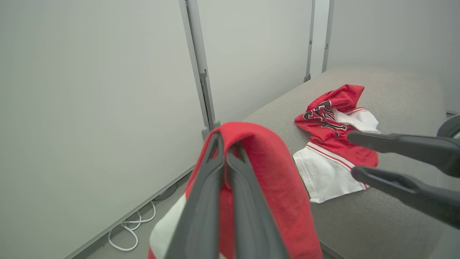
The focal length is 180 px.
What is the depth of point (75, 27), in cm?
42.7
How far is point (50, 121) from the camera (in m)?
0.440
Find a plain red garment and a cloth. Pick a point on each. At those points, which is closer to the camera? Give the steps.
Plain red garment: pixel (315, 121), depth ≈ 47.7 cm
Cloth: pixel (329, 155), depth ≈ 40.8 cm
Depths: 40.8 < 47.7
Closer: cloth
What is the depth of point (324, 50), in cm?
131.3
